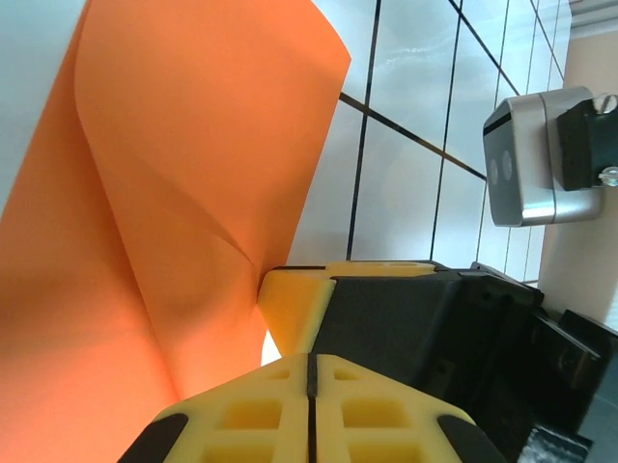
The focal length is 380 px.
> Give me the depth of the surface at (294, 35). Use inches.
6.0 in or so.
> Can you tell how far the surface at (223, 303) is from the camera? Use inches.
It's roughly 5.4 in from the lens.
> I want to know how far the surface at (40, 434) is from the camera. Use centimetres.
9.8 cm, roughly.
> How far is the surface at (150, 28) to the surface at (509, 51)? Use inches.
14.2 in
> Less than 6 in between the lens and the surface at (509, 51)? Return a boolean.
false
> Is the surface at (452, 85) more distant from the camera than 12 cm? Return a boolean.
true
